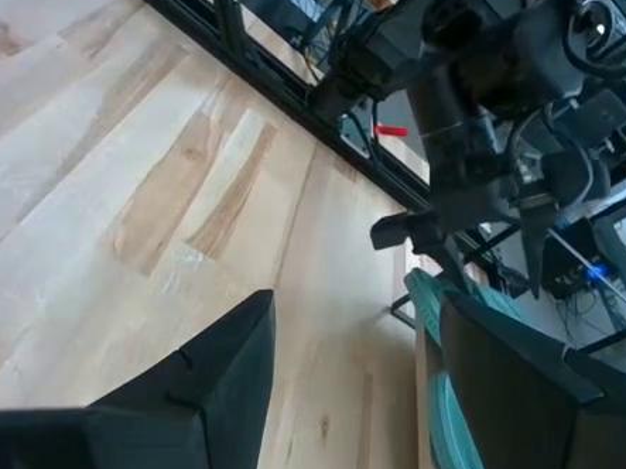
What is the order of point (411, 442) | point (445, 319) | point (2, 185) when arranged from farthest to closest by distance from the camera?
point (411, 442), point (2, 185), point (445, 319)

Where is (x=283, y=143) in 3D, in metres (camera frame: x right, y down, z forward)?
(-0.035, -0.109, 0.550)

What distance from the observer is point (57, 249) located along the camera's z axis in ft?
0.989

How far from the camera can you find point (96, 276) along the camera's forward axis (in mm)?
309

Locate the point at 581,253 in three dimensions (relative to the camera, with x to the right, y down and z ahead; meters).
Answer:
(1.901, 0.135, 3.193)

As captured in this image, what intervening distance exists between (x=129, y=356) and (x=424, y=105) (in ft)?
0.896

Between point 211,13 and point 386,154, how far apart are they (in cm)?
30.1

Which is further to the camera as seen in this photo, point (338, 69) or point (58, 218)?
point (338, 69)

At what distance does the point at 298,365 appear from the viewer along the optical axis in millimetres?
376

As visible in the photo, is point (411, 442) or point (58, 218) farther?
point (411, 442)

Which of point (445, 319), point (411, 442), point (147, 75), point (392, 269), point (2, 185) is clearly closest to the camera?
point (445, 319)

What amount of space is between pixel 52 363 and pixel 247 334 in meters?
0.235

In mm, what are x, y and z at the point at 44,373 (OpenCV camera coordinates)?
(-148, 77, 258)

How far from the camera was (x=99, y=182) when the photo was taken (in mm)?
351

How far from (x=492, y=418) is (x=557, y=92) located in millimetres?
273

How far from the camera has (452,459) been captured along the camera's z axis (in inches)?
13.38

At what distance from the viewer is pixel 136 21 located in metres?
0.496

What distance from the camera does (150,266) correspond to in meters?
0.340

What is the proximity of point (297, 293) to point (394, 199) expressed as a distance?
0.934 ft

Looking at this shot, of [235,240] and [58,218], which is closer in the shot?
[58,218]

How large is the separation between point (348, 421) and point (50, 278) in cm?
24.5

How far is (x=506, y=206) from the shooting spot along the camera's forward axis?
0.321m

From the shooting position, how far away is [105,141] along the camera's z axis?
1.237 ft
